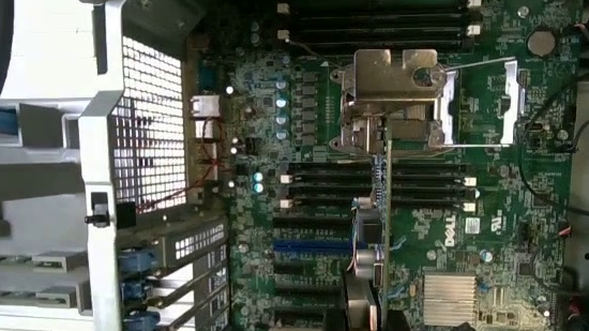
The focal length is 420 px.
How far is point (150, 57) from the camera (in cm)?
28.2
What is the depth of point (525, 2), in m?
0.321
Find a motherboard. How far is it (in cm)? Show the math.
Location: (472, 251)
Endpoints: (223, 162), (569, 179)
Apparent size = √((569 − 223)² + (179 − 162)²) = 346 px
Actual size ≈ 28.6 cm
Depth = focal length × actual size / apparent size = 420 × 28.6 / 346 = 34.7 cm
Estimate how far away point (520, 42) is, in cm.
32.5
